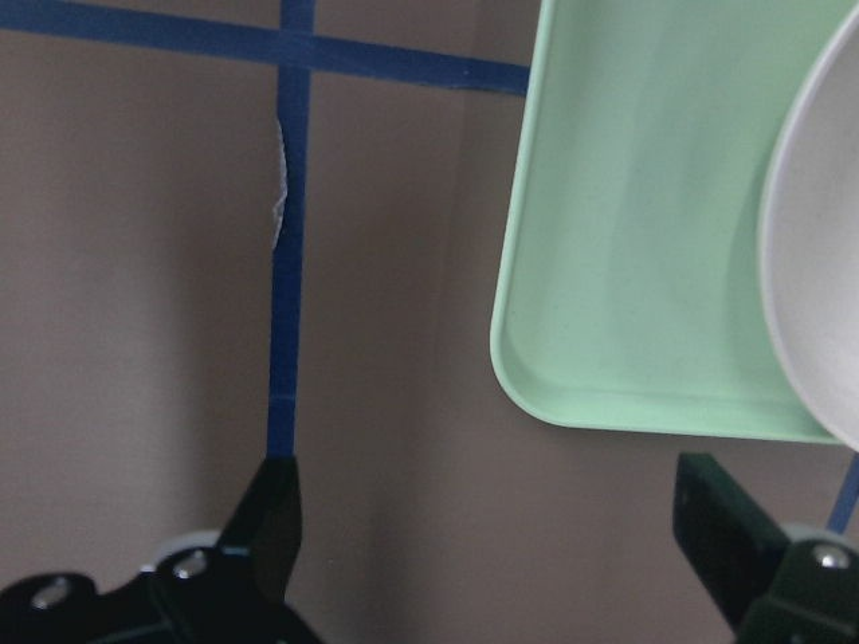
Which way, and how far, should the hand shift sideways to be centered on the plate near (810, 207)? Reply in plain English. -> The left/right displacement of the plate near (810, 207) relative to the tool tip is 0.115 m right.
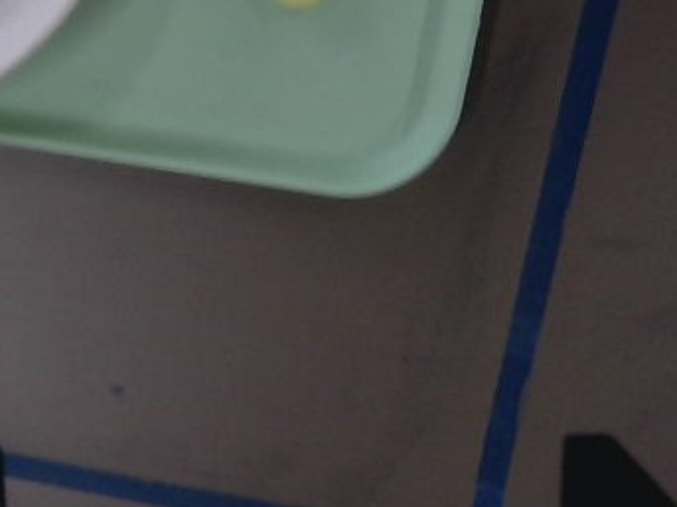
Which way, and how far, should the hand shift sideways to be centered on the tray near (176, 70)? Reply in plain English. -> The left/right displacement of the tray near (176, 70) relative to the tool tip is 0.024 m left.
